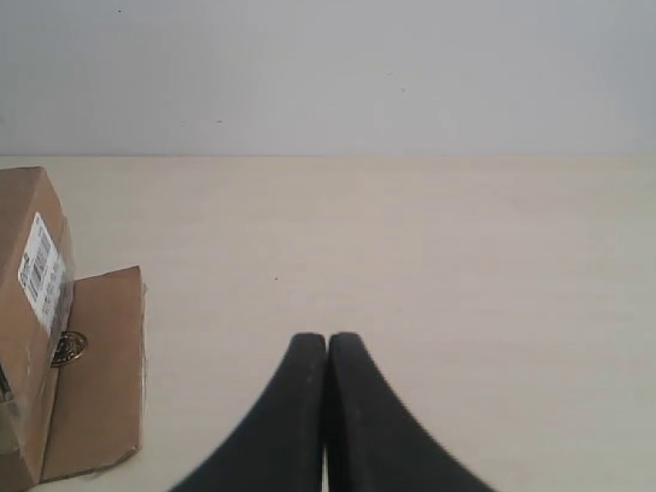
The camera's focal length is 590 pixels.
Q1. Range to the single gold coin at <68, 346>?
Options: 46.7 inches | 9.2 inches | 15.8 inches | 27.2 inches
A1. 15.8 inches

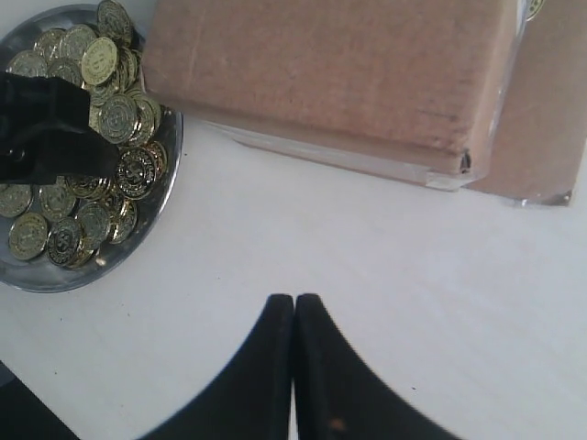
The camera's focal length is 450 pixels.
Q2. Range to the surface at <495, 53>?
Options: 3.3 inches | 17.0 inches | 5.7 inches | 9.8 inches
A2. 5.7 inches

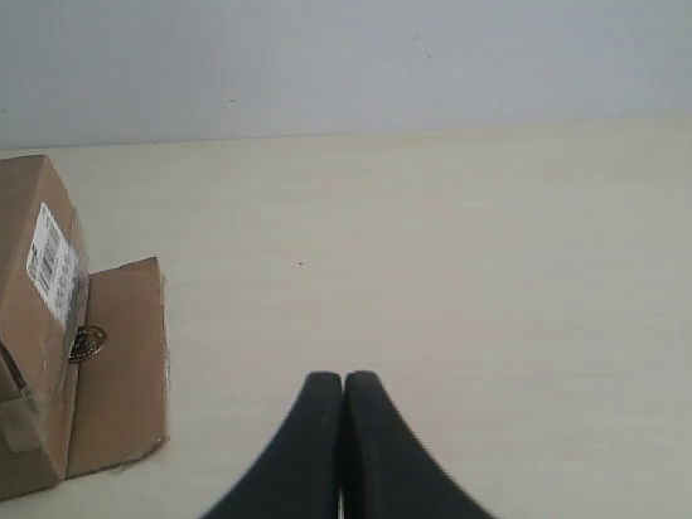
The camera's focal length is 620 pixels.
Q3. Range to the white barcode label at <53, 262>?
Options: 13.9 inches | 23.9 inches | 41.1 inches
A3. 13.9 inches

